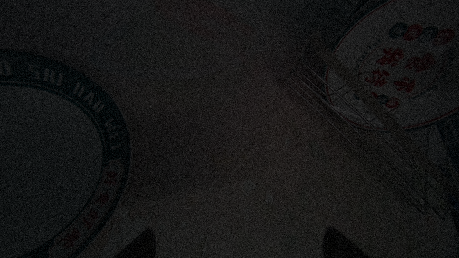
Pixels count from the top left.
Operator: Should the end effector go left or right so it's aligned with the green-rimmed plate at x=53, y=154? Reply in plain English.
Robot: It's left for the green-rimmed plate at x=53, y=154.
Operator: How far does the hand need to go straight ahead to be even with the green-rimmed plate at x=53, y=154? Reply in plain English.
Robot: About 0.09 m, forward only.
